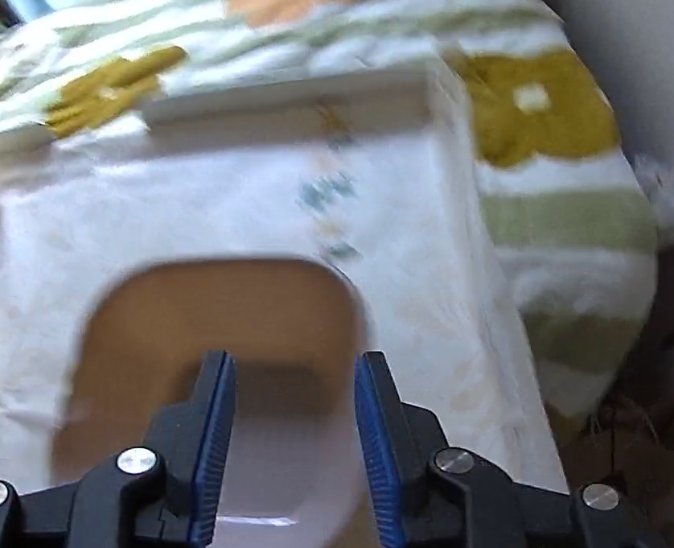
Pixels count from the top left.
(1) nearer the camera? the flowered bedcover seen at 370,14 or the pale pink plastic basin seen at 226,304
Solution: The pale pink plastic basin
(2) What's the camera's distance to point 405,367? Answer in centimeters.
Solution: 25.1 cm
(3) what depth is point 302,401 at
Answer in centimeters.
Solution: 24.7 cm
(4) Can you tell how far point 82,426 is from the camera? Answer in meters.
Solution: 0.201 m
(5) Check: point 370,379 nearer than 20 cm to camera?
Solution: Yes
